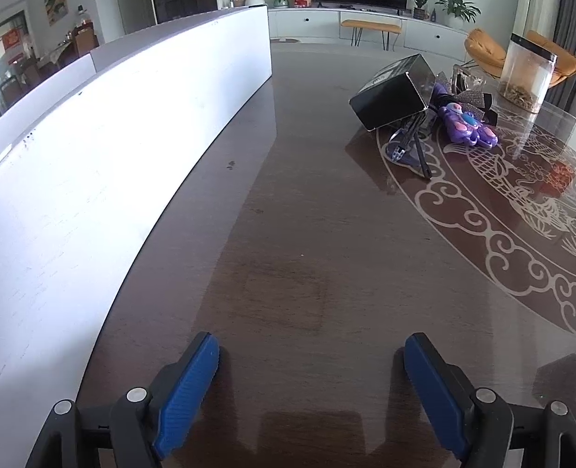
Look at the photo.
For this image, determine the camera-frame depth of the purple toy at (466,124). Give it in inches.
8 inches.
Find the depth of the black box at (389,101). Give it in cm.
20 centimeters.
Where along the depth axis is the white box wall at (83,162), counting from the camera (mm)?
106 millimeters.
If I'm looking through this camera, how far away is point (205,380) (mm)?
97 millimeters.
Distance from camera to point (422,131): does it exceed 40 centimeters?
No.
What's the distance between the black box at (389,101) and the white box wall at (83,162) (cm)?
21 centimeters.
